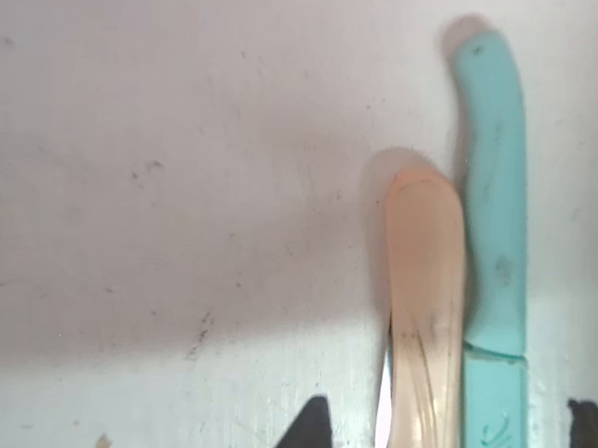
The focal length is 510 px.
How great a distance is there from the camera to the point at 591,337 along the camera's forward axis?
0.480 feet

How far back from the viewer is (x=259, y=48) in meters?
0.144

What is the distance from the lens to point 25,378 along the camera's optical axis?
15.9 cm

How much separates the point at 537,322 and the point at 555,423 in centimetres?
3.0

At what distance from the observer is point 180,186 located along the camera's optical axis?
15.1cm

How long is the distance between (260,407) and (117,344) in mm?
40

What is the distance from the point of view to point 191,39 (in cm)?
14.5

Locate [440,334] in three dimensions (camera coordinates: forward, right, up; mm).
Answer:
(141, 39, -28)

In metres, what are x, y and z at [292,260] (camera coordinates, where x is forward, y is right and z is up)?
(0.151, 0.000, -0.009)

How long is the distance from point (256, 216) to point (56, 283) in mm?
51

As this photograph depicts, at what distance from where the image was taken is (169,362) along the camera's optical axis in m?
0.157

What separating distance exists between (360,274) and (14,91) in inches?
3.86

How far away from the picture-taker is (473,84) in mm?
133

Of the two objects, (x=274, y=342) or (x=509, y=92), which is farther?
(x=274, y=342)

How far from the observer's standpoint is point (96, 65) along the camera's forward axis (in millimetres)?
148

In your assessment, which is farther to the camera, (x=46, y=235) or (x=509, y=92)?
(x=46, y=235)

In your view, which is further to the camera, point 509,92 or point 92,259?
point 92,259

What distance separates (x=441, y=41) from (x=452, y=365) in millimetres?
86

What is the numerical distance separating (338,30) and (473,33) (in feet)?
0.129

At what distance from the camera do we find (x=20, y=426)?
16.1 cm

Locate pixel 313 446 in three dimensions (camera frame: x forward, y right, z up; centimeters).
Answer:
(9.2, 0.4, -3.3)
